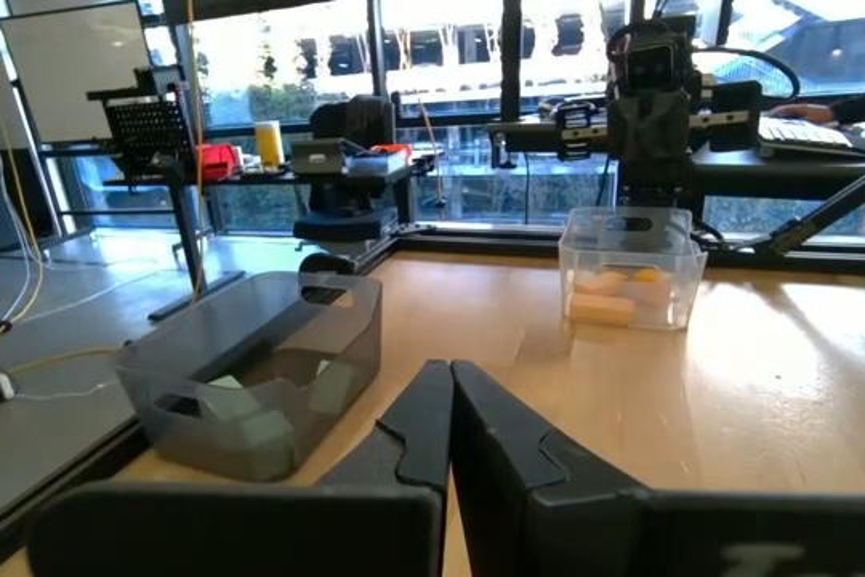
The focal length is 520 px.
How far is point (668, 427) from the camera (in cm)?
38.0
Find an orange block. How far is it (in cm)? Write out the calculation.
Position in the image: (595, 306)
Edge pixels: (571, 306), (635, 312)
Size in pixels = √((635 - 571)² + (312 - 306)²) = 64 px
Physical size ≈ 6.3 cm
Distance = focal length × physical size / size in pixels = 520 × 6.3 / 64 = 51.2 cm
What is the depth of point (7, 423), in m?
1.889
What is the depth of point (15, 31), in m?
3.335
